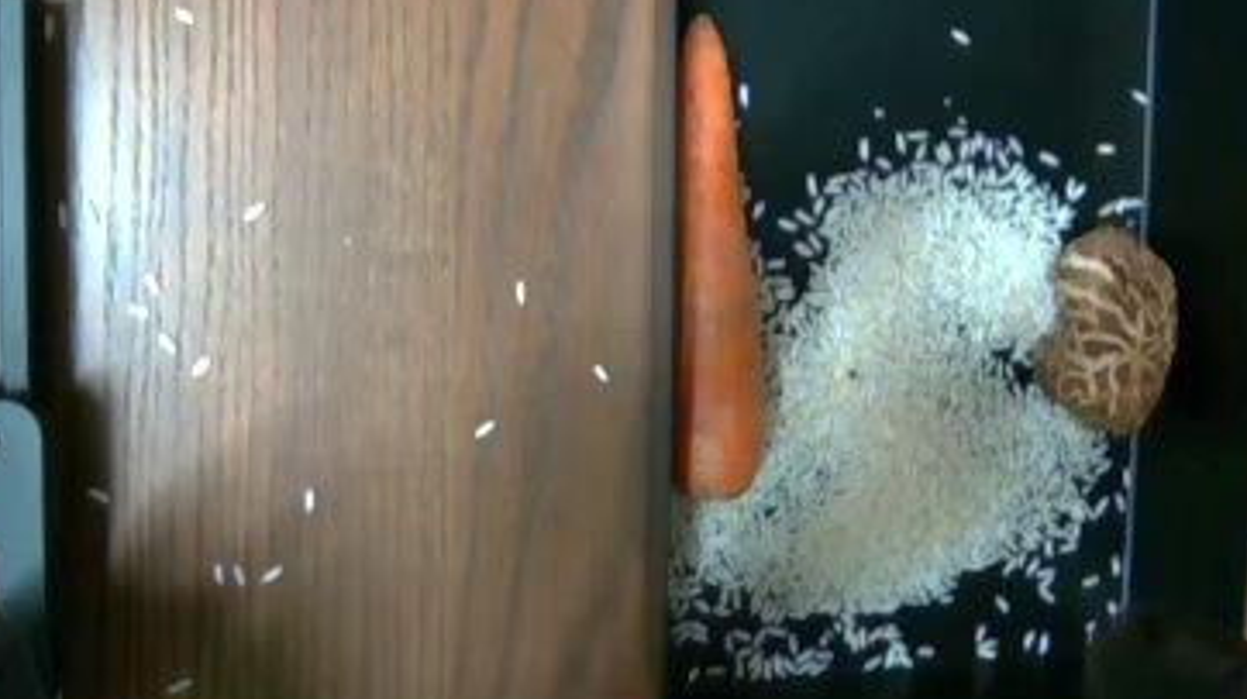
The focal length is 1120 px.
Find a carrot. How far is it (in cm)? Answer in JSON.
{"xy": [721, 342], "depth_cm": 30.9}
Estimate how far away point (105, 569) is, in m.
0.306
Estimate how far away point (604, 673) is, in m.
0.339
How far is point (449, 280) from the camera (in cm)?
32.0
